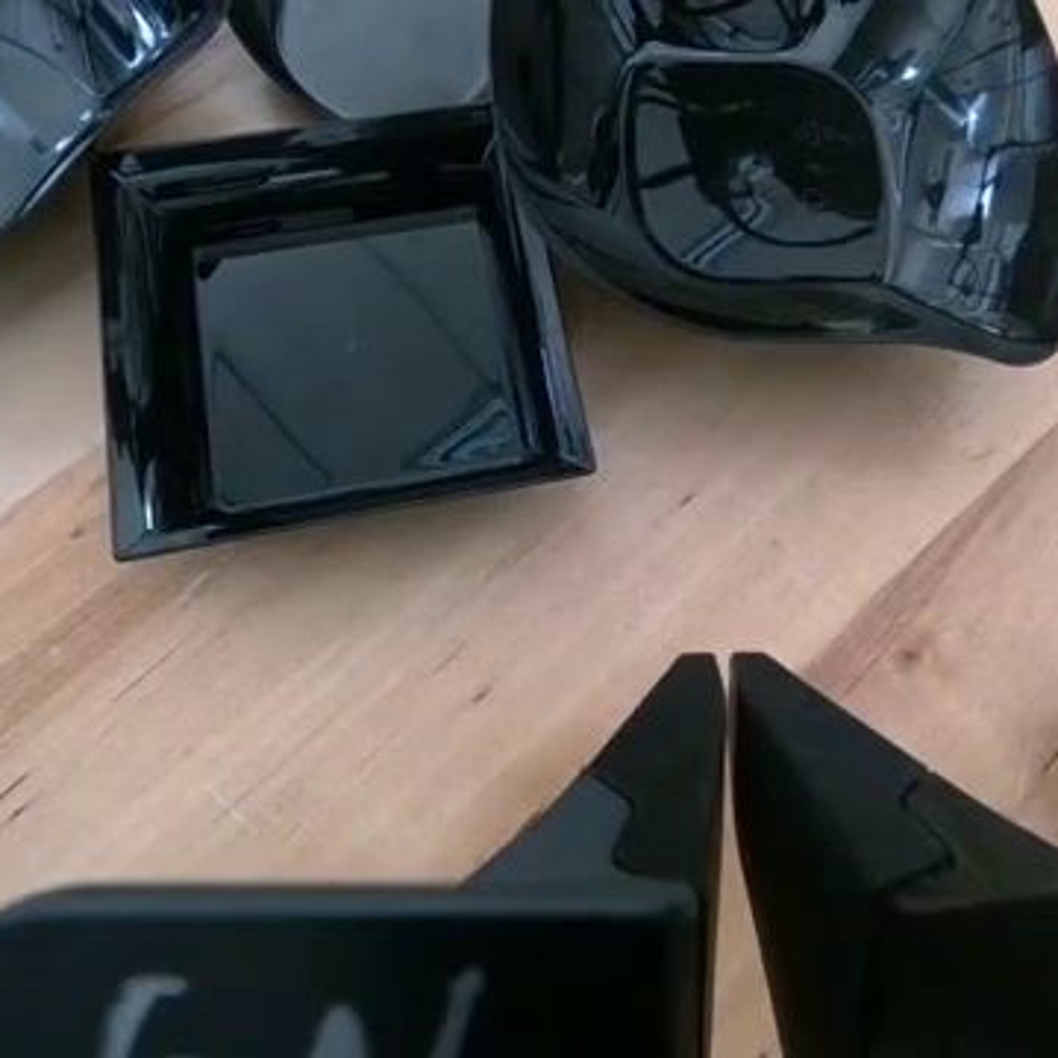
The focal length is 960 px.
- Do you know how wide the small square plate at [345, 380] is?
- 63 mm
